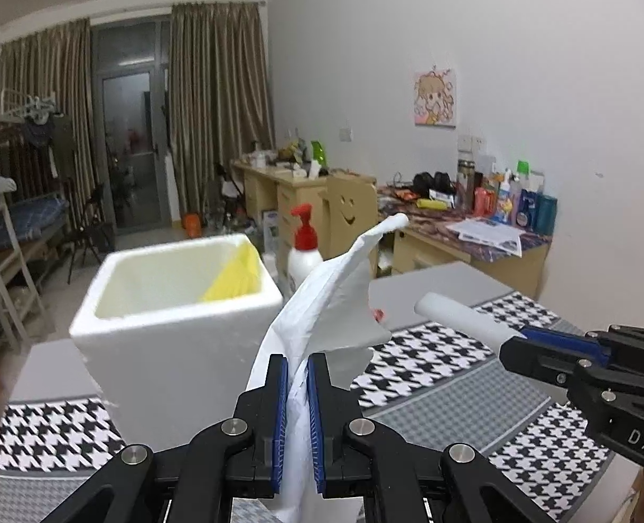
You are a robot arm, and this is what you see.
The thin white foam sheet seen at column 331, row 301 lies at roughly 5 inches from the camera.
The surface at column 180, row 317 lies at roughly 8 inches from the camera.
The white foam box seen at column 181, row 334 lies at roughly 9 inches from the camera.
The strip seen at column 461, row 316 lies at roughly 6 inches from the camera.
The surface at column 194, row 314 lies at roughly 9 inches from the camera.
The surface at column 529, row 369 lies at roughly 5 inches from the camera.
